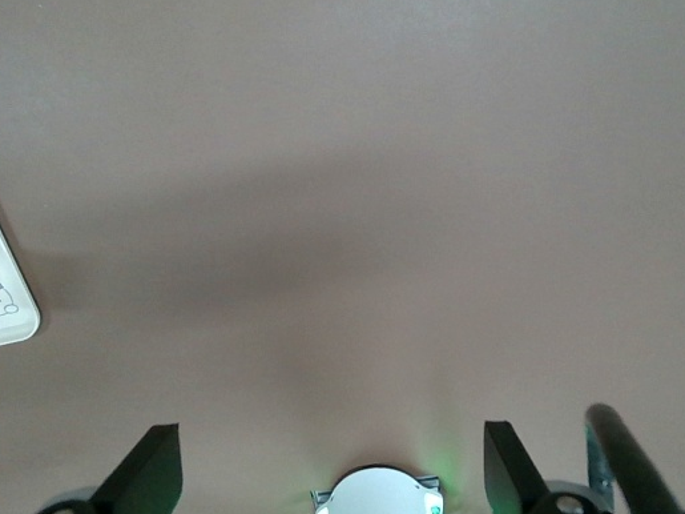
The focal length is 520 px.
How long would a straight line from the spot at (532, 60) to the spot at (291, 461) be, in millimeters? Approximately 620 mm.
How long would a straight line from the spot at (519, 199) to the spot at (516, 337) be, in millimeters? Approximately 188 mm.
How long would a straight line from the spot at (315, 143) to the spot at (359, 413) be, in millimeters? Approximately 376 mm.
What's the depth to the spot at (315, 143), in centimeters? Its depth is about 59.3 cm.
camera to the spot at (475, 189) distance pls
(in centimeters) Looks like 60.3 cm.
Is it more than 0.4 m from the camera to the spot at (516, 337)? Yep.
